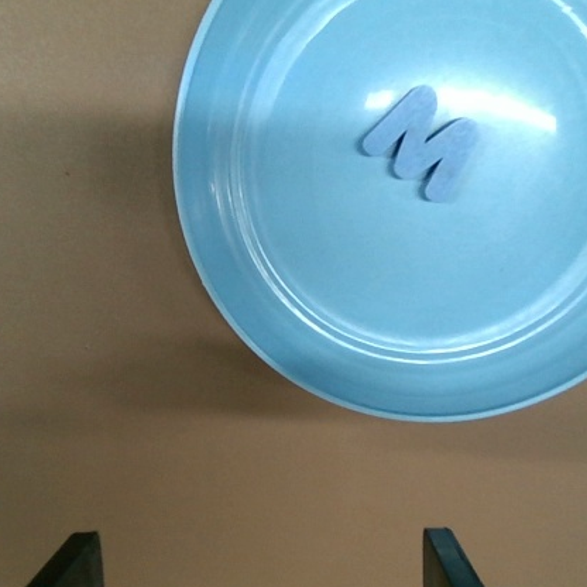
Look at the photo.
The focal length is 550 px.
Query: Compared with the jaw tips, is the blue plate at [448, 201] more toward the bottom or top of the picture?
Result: top
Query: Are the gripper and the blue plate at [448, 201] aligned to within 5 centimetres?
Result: no
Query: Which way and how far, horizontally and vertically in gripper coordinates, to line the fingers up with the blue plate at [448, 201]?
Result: right by 7.0 centimetres; up by 10.7 centimetres
